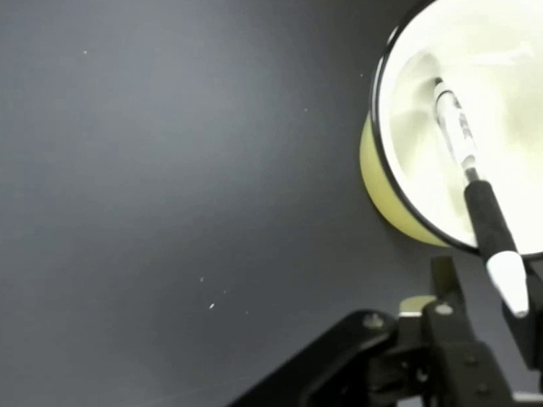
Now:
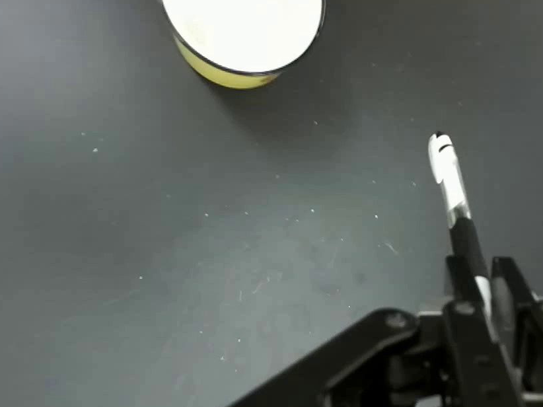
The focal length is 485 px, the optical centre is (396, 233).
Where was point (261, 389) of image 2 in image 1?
on the gripper
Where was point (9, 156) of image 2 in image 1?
[95, 300]
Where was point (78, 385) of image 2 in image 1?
out of view
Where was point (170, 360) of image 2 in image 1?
out of view
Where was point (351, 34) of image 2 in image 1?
out of view
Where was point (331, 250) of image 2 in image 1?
out of view
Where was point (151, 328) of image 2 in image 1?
out of view
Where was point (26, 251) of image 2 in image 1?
out of view
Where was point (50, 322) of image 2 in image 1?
out of view
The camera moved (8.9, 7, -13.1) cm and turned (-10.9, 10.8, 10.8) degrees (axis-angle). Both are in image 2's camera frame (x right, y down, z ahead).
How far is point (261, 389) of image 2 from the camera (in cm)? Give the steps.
Match in image 1: it moves with the camera, so can't triangulate
Depth by eye: about 9.6 cm
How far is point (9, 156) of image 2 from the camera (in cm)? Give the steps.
Match in image 1: (95, 300)
Lens distortion: small
Without the rotation = (95, 300) rotated by (10.9, -10.8, -10.8) degrees = (-29, 282)
Disparity in y = 282 - 156 = 126 px
Pixels from centre = 282 - 233 = 49 px
Depth = (focal length * move down - pixels from centre * move ahead) / disparity = (485 * 7 - 49 * (-13.1)) / 126 = (3395 - (-641.9)) / 126 = 4036.9 / 126 = 32.0 cm
